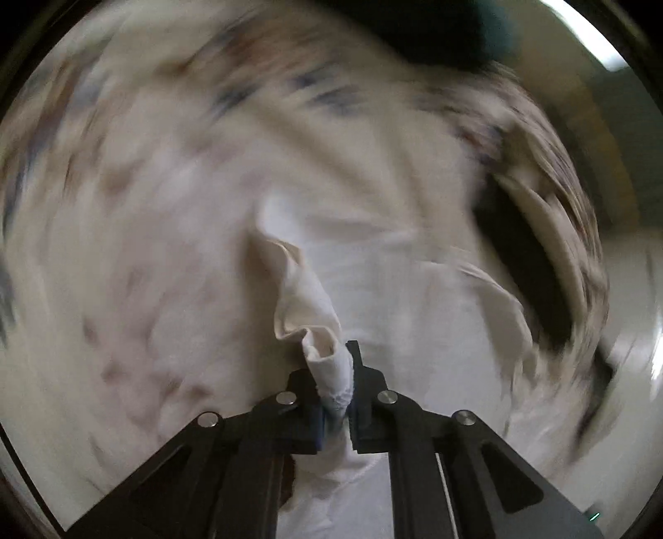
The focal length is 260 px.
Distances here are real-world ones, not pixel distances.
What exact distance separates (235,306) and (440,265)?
15.6 cm

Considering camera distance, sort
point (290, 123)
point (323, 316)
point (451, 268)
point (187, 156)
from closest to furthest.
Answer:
point (323, 316) < point (187, 156) < point (290, 123) < point (451, 268)

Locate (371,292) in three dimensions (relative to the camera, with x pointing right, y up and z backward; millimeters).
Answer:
(27, -7, -166)

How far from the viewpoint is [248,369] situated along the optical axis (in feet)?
0.419

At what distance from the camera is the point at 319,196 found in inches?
6.49

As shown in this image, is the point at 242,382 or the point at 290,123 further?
the point at 290,123

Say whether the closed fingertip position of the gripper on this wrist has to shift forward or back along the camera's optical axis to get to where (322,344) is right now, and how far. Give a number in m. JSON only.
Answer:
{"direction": "back", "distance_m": 0.033}

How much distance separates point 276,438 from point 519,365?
0.776ft

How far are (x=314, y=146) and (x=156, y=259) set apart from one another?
13.5 centimetres

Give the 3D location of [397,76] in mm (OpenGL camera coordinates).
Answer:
(86, 261, -239)

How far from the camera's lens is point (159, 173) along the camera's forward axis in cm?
12.3

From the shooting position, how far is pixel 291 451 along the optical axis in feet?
0.229

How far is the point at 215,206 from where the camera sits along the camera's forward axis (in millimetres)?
140

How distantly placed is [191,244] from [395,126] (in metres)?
0.214

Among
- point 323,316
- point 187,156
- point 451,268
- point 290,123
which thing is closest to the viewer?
point 323,316

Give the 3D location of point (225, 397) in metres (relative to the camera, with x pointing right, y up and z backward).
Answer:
(-0.057, -0.063, -0.120)

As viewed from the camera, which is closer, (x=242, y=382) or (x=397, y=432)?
(x=397, y=432)

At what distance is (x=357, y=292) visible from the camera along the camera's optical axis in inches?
6.41

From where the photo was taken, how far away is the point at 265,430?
0.066m

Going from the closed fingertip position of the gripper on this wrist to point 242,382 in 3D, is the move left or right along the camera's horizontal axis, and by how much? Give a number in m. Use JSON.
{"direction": "left", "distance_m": 0.048}

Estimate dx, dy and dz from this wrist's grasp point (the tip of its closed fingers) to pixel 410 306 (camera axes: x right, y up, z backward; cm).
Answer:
(5.6, 1.7, -4.3)

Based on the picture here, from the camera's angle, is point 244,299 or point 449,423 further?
point 244,299

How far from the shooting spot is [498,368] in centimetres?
18.4

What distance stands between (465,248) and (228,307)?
201mm

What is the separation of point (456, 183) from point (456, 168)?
0.074ft

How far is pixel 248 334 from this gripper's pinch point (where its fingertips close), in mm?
45

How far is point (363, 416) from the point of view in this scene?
0.249 ft
